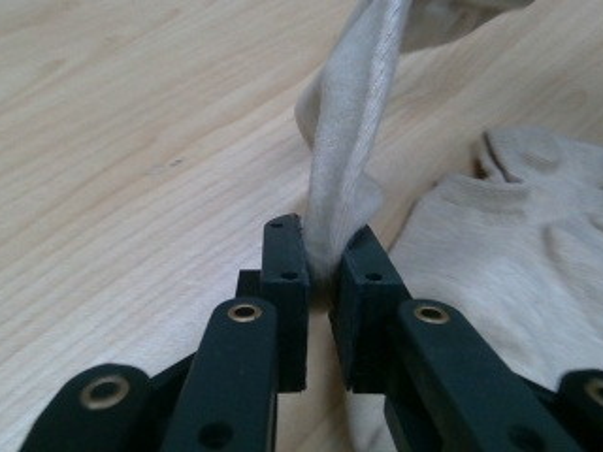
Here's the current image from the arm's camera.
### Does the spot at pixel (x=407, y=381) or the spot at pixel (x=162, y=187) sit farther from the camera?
spot at pixel (x=162, y=187)

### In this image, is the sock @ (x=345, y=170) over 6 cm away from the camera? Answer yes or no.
yes

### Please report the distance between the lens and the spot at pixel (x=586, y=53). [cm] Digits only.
25.1

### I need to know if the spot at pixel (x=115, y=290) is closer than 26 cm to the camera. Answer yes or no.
yes

